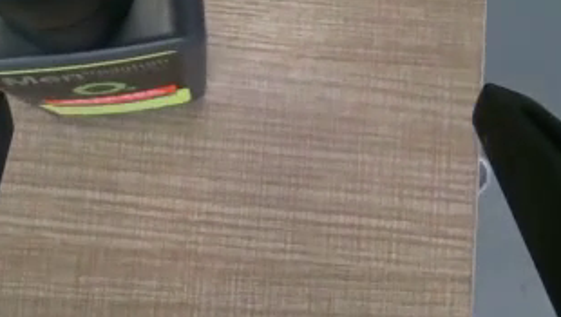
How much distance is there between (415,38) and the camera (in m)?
0.255

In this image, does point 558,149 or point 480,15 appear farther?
point 480,15

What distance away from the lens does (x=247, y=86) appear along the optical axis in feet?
0.796

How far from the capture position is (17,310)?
0.221 metres

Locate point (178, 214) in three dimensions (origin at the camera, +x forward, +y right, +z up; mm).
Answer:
(235, -42, -22)

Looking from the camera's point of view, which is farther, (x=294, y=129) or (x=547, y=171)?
(x=294, y=129)

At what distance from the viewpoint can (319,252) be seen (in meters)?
0.242

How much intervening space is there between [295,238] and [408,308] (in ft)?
0.169

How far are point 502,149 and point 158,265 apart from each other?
0.497ft

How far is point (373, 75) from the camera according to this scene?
0.251 meters

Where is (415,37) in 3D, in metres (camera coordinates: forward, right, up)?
(0.255, 0.055, 0.051)

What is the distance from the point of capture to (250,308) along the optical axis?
236 millimetres

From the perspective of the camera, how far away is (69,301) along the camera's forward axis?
0.737 feet

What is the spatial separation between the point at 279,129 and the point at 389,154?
46 mm

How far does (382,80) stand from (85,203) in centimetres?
13.1

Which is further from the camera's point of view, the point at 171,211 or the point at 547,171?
the point at 171,211

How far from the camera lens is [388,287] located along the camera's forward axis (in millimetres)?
244

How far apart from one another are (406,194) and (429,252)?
24 millimetres

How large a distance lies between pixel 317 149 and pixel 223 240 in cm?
5.3

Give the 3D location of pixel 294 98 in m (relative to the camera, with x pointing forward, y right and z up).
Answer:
(0.245, 0.005, 0.025)

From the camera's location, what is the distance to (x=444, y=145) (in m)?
0.252
